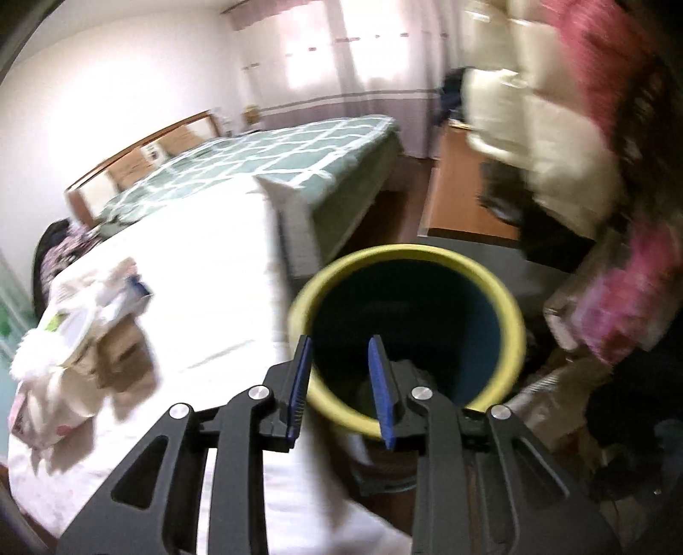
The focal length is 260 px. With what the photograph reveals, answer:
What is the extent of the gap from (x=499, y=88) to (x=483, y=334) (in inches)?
11.52

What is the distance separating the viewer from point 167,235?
15.19 inches

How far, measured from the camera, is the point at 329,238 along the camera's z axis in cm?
109.9

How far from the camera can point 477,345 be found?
285mm

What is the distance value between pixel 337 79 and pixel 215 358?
313.2cm

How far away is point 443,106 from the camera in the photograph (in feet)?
5.841

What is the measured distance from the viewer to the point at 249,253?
0.964ft

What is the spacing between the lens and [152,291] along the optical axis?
276 millimetres

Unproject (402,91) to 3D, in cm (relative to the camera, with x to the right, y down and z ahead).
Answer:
(66.0, -193.8, 214.7)

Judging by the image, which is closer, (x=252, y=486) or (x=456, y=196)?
(x=252, y=486)

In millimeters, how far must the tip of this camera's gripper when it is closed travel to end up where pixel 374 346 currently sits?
28

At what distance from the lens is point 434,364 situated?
378mm

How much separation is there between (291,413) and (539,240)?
41.1cm

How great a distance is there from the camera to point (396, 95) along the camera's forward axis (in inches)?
87.19

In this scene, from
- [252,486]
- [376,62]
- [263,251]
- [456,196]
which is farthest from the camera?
[376,62]

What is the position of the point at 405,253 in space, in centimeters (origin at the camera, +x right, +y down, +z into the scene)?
(8.5, -3.2, 32.6)

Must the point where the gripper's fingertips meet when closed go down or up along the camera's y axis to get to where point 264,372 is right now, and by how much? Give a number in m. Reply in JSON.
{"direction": "down", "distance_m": 0.031}

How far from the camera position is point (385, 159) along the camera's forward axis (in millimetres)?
1654

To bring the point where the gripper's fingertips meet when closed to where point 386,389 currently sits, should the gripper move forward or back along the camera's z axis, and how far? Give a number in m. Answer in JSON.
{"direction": "back", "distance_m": 0.050}

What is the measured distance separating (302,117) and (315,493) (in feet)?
11.182

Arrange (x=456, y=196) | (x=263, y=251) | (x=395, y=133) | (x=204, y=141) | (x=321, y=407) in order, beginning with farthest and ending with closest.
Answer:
1. (x=204, y=141)
2. (x=395, y=133)
3. (x=456, y=196)
4. (x=263, y=251)
5. (x=321, y=407)

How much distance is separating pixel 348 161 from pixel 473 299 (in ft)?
3.357

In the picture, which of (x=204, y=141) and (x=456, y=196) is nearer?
(x=456, y=196)

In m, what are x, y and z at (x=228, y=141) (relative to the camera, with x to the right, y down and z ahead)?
(-1.164, -1.442, 2.311)

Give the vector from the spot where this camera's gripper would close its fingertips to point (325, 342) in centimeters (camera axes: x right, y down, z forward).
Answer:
(-1.7, 4.0, 18.1)

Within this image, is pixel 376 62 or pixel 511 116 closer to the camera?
pixel 511 116

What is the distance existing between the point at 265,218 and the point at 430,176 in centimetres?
229.4
